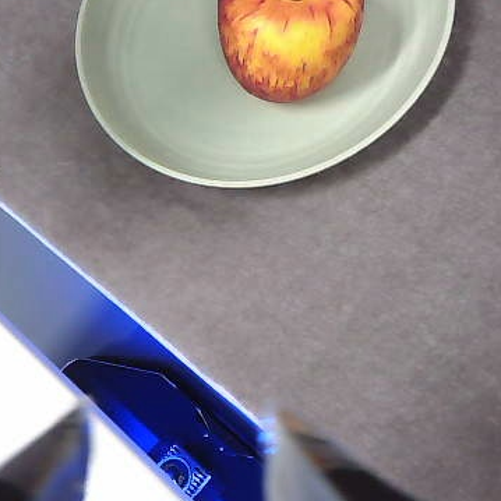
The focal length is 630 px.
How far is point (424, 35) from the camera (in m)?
0.32
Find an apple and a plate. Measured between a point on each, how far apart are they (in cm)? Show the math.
Apple: pixel (288, 17), depth ≈ 28.2 cm
Plate: pixel (161, 90), depth ≈ 36.9 cm
Gap in the image plane ≈ 5.9 cm
Depth gap = 36.9 − 28.2 = 8.7 cm
Distance = √(gap in the image plane² + depth gap²) = √(5.9² + 8.7²) = 10.5 cm
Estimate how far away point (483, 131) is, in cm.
31.6
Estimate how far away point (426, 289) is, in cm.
30.4
